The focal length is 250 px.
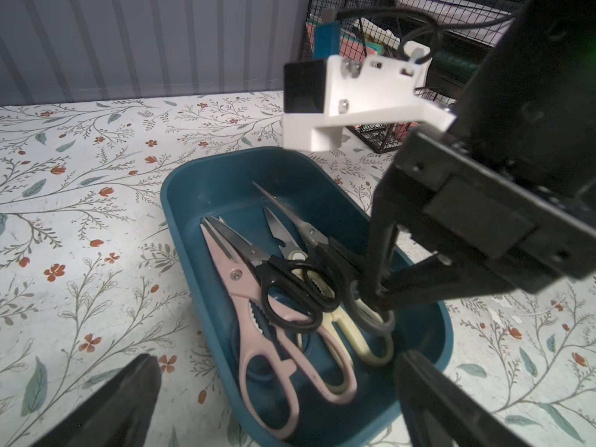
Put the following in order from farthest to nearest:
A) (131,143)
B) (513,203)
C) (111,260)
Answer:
(131,143)
(111,260)
(513,203)

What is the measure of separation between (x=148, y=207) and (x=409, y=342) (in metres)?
0.295

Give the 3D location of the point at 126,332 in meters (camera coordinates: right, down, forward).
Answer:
(-0.139, 0.083, 0.191)

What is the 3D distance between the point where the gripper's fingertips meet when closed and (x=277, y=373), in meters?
0.095

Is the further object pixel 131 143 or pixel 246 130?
pixel 246 130

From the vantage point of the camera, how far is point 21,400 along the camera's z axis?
0.150 meters

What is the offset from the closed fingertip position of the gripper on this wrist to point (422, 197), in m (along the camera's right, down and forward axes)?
(0.059, -0.060, 0.013)

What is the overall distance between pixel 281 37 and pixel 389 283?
57.2cm

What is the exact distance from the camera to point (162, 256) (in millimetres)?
241

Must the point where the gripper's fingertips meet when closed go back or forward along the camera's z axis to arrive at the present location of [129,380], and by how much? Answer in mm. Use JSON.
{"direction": "back", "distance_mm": 22}

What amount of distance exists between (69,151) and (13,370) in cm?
26.4

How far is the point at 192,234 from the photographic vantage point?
10.28 inches

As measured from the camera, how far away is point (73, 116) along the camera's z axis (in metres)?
0.360

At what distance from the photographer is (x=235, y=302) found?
20.8 centimetres

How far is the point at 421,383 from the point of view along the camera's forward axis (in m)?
0.084

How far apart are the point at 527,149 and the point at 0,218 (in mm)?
406

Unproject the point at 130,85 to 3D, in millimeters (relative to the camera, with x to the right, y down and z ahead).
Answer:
(-323, -248, 450)

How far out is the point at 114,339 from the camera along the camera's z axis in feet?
0.609

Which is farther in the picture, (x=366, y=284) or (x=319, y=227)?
(x=319, y=227)

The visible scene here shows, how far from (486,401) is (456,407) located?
0.207 meters

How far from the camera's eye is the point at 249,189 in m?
0.301

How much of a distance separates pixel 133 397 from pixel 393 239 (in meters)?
0.126

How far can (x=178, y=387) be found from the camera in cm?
17.6

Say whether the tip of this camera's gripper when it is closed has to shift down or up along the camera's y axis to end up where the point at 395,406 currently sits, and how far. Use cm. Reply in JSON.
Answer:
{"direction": "down", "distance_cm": 4.3}

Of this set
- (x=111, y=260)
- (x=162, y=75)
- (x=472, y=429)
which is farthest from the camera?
(x=162, y=75)

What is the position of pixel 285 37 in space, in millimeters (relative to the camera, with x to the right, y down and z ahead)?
(-29, -379, 544)

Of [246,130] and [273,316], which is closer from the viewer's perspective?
[273,316]
